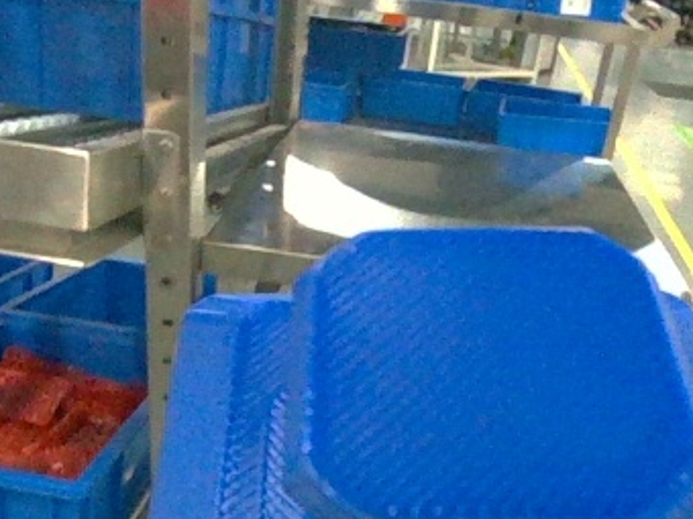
**In the actual world, the point at [402, 365] is how far from the point at [461, 237]? Use inches. Leave out the unit.**
0.6

**Tell me the distance between the camera and the point at [461, 237]. Use inches. Leave out the unit.**
2.9

**Is the point at [604, 379] nearer the camera than the point at [58, 463] is? (Y/N)**
Y

**How far from the point at [296, 147] is the point at [268, 192]? Use inches. Leave out the unit.**
9.7

**From where this photo was taken, how far away is the point at [243, 174]? Use inches. Leave out the unit.**
45.3

**Checking: how far is the point at [402, 365] from my camera right now? Use inches. Leave out the unit.**
2.6

